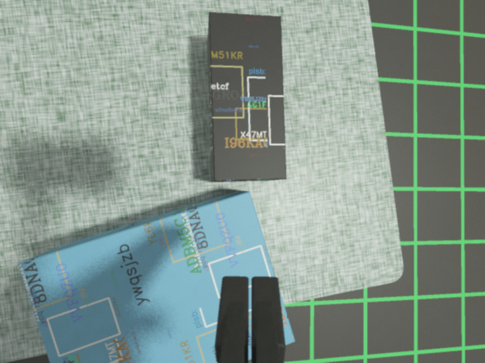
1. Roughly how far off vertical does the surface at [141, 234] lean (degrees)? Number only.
90
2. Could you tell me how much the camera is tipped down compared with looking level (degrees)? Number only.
81
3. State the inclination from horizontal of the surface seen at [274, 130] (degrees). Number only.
0
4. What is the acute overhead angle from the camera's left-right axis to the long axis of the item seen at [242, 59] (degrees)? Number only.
88
